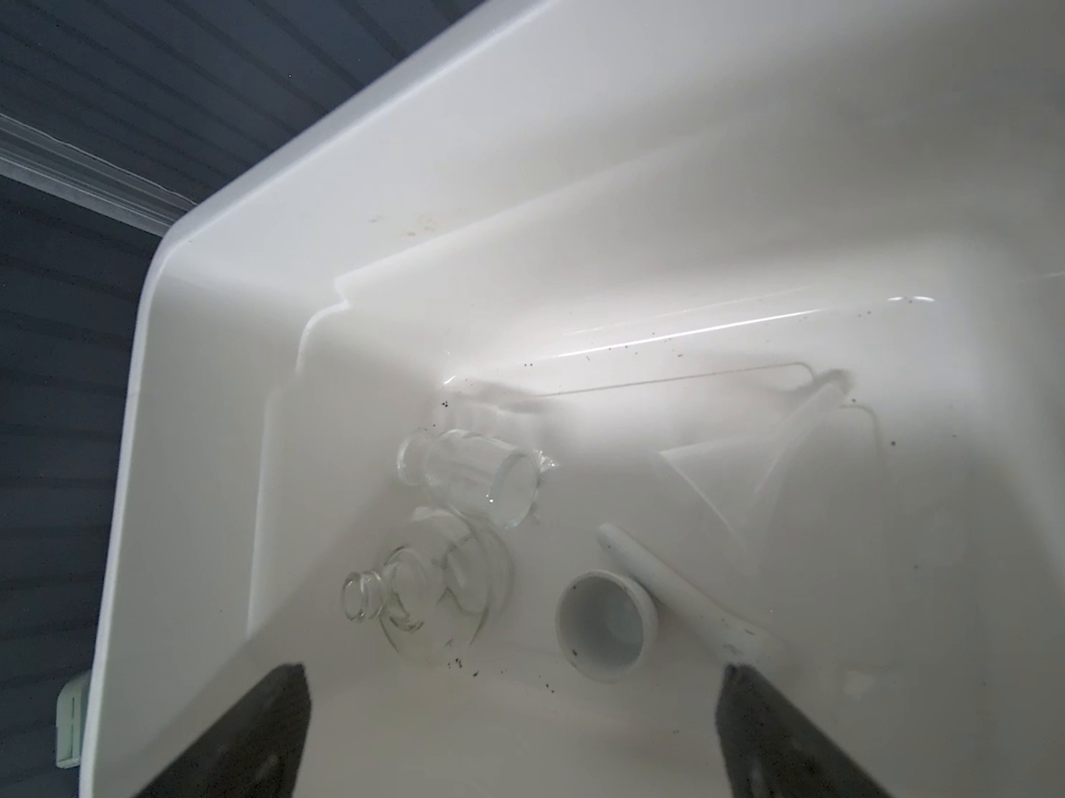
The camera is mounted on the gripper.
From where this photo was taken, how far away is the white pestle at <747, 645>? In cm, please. I'd say 21.3 centimetres.
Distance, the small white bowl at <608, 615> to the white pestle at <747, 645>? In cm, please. The distance is about 6.2 centimetres.
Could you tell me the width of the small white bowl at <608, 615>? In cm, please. 4.5 centimetres
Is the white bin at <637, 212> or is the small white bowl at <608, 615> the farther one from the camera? That's the small white bowl.
